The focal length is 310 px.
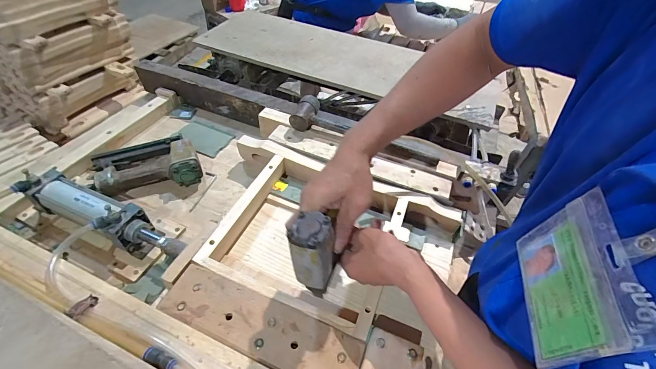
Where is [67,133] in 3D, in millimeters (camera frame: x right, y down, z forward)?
(-1184, -234, 1389)

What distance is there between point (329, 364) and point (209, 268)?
226 mm

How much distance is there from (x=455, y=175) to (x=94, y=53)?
1.56 metres

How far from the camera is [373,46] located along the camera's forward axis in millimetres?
882

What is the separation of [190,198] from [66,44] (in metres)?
1.12

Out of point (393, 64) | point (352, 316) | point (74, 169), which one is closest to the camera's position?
point (352, 316)

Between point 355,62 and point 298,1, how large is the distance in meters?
0.57

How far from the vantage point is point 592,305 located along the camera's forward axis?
0.18 meters

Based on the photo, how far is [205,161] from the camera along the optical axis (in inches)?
28.18

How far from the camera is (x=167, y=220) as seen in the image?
599 mm

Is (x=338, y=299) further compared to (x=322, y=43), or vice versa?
(x=322, y=43)

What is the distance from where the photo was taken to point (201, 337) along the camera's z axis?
39.2 cm

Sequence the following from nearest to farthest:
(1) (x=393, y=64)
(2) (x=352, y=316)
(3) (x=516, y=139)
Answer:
1. (2) (x=352, y=316)
2. (1) (x=393, y=64)
3. (3) (x=516, y=139)

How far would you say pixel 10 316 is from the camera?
32.6 centimetres

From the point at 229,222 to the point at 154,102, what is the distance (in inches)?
18.57

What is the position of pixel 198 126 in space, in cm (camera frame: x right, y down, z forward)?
(-33.6, -15.1, 79.2)

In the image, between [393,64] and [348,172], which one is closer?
[348,172]

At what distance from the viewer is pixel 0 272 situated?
0.41m

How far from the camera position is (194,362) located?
370mm

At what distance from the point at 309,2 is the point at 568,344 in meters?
1.30

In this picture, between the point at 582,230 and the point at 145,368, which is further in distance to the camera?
the point at 145,368

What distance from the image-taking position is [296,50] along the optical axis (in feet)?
2.86

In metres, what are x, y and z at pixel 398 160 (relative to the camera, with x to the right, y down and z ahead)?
(0.150, -0.051, 0.646)
